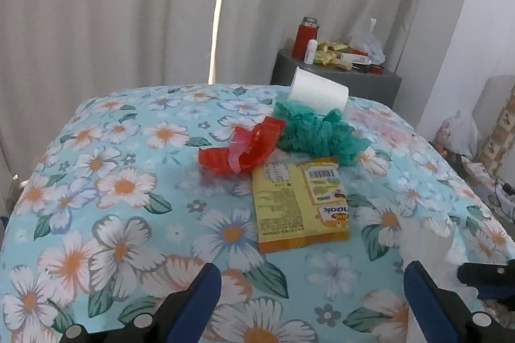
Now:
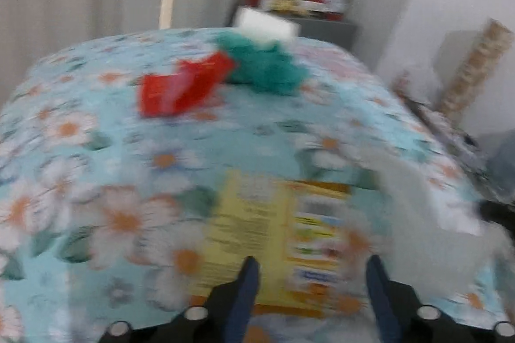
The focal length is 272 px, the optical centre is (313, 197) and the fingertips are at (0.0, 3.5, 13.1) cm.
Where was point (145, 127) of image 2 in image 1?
[207, 195]
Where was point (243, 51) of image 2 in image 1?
[303, 119]
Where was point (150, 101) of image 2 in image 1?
[211, 167]
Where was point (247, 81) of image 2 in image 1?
[307, 149]
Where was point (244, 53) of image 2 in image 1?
[304, 121]
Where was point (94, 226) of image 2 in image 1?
[160, 297]
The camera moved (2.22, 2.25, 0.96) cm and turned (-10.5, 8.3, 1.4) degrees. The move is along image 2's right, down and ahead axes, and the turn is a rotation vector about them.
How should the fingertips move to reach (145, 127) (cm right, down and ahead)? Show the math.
Same point in image 1: (207, 195)
Lens distortion: too large to triangulate
Estimated depth ≈ 20.4 cm
Right of the camera ≈ -15.0 cm
Down from the camera ≈ -6.2 cm
From the fingertips = (right, down, depth) - fingertips = (-15.0, -6.2, 20.4) - (0.0, 3.5, 13.1) = (-15.0, -9.7, 7.3) cm
Between the fingers? no
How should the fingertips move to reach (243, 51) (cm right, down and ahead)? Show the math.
Same point in image 1: (303, 119)
Lens distortion: too large to triangulate
Estimated depth ≈ 26.9 cm
Right of the camera ≈ -7.9 cm
Down from the camera ≈ -16.5 cm
From the fingertips = (right, down, depth) - fingertips = (-7.9, -16.5, 26.9) - (0.0, 3.5, 13.1) = (-7.9, -20.0, 13.8) cm
Between the fingers? no
